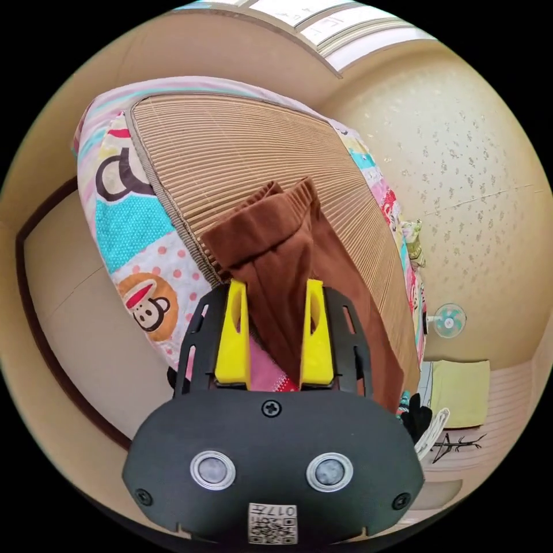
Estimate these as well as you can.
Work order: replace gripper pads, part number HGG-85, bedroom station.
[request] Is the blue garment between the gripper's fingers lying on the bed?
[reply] The garment between the gripper's fingers is brown, not blue, and it is lying on the bed.
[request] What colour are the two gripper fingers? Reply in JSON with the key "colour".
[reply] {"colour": "yellow"}
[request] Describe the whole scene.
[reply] A fisheye view shows a black gripper over a bed in a room with pale walls. The bed has a slatted mat on top of colourful bedding with cartoon monkey faces, and a piece of clothing lies across it. A small fan and a light green cloth can be seen off to the right, and there is a window at the top.
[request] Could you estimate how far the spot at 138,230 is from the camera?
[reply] ~0.149 m
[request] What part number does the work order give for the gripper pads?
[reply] The work order gives the part number HGG-85.
